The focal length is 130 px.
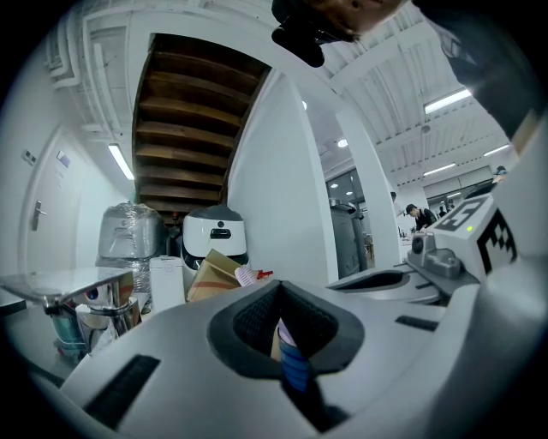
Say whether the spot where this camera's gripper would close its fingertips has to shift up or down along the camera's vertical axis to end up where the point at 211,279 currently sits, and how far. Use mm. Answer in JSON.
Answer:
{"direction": "down", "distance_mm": 239}

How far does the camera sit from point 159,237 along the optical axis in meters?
0.865

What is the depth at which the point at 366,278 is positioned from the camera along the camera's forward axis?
0.116 metres

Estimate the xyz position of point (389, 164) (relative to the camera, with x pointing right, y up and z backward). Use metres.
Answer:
(3.198, 1.567, -2.866)

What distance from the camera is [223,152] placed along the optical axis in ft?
4.834

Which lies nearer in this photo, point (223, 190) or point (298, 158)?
point (298, 158)

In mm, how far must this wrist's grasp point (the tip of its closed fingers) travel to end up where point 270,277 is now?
768

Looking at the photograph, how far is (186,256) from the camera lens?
0.817 metres

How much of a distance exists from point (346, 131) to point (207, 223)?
1.799 metres

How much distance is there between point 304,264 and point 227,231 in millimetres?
639

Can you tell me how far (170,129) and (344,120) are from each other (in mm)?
2036

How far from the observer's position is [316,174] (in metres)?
0.666

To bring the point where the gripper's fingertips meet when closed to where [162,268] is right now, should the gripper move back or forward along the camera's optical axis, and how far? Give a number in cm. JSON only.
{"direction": "forward", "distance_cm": 36.6}

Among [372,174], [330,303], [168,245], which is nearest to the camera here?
[330,303]

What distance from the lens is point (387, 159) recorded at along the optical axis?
2681mm

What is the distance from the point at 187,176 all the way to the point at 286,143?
4.412 feet

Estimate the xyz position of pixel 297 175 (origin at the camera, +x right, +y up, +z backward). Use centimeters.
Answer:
(12.4, 26.4, -75.9)

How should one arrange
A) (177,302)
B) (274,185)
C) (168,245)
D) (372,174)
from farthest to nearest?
(168,245) → (372,174) → (274,185) → (177,302)

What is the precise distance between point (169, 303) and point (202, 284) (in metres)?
0.208

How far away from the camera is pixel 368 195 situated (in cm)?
112.9

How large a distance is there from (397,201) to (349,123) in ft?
15.484

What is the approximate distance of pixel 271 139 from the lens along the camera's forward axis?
103.6 cm

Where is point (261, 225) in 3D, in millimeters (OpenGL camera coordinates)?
(-131, -59, -1085)

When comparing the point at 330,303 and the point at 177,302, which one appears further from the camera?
the point at 177,302

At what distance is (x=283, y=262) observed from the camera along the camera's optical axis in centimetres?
81.8

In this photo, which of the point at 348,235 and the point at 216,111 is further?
the point at 216,111

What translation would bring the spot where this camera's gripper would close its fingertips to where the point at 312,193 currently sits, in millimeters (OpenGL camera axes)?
(180, 188, -551)
